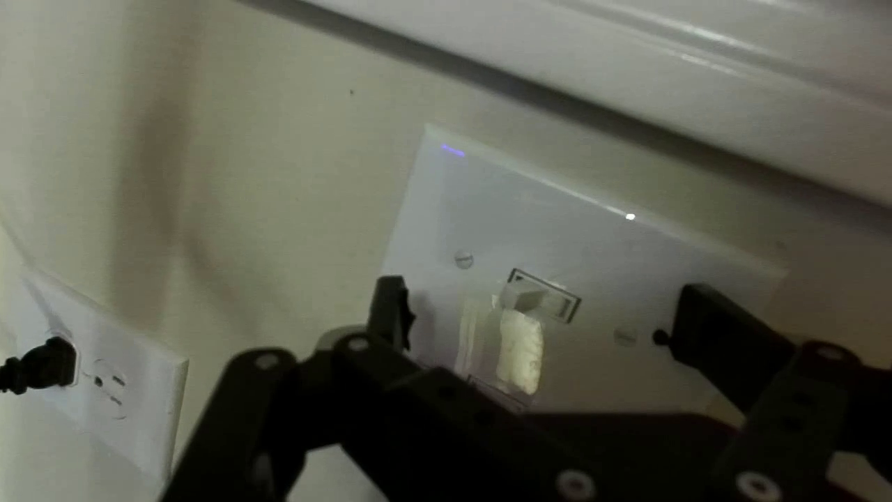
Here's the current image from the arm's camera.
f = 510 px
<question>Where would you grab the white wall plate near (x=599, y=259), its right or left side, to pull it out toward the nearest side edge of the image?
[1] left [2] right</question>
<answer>2</answer>
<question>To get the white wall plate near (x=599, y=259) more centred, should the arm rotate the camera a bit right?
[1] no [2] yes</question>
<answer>2</answer>
